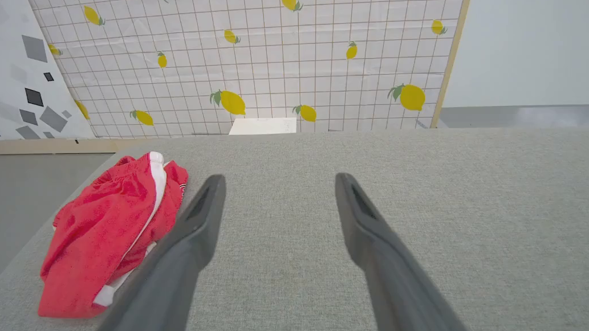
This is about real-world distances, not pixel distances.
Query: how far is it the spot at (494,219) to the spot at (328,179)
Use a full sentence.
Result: Measured in 3D, the distance from the spot at (494,219) to the spot at (328,179) is 6.7 inches.
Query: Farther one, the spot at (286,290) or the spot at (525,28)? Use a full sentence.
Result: Comparing how far the spot at (286,290) and the spot at (525,28) are from the camera, the farther is the spot at (525,28).
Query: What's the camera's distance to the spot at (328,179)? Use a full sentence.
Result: Relative to the camera, the spot at (328,179) sits at a depth of 13.6 inches.
